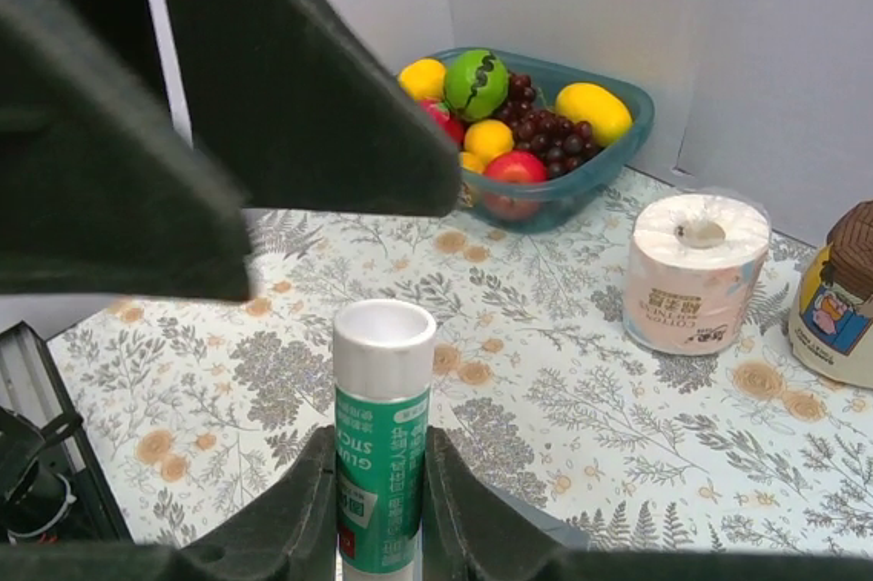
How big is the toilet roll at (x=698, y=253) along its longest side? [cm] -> 14.2 centimeters
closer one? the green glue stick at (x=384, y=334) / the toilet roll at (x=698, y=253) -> The green glue stick
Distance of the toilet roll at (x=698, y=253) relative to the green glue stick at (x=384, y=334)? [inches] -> 18.1 inches
